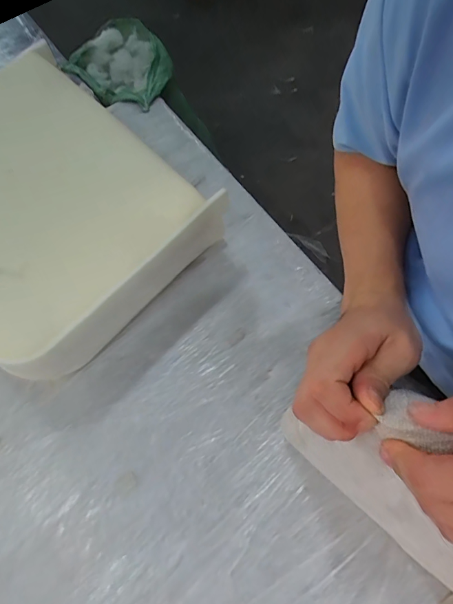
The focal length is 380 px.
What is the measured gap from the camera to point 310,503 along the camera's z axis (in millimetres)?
634

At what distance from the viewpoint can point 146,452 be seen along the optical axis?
651 mm

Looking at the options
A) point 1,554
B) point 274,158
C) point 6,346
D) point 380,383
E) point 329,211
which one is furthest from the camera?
point 274,158

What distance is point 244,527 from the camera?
24.20 inches

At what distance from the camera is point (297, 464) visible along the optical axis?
65.0 centimetres

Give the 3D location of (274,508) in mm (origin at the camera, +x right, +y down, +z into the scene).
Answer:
(78, 336, 627)

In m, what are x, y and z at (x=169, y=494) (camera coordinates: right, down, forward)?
(-0.094, 0.315, 0.628)

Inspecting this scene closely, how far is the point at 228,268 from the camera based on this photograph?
2.524ft

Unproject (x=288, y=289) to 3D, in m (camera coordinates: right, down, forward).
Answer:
(0.123, -0.025, 0.760)

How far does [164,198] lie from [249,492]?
515 millimetres

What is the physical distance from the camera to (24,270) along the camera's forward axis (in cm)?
58.3

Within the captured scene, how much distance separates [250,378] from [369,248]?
0.389 m

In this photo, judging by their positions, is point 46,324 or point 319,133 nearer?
point 46,324

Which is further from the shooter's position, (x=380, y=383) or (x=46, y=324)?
(x=46, y=324)

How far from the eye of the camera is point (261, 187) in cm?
171.7

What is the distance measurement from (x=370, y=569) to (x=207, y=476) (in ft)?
0.953

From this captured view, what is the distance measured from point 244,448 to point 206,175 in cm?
56.4

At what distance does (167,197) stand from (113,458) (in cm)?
45.7

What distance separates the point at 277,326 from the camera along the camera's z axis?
0.733m

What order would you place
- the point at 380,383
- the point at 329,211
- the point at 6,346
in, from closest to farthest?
the point at 380,383 < the point at 6,346 < the point at 329,211

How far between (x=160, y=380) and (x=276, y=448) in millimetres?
235

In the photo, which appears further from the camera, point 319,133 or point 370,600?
point 319,133

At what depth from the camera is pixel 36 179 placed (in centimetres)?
75.5
